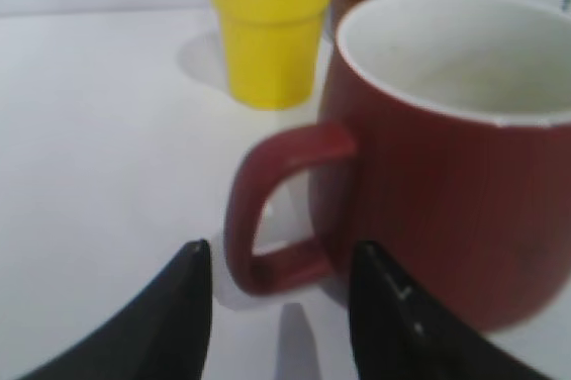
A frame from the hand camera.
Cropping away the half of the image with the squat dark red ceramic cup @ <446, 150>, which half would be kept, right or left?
Left.
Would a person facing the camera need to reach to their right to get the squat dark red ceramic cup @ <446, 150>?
No.
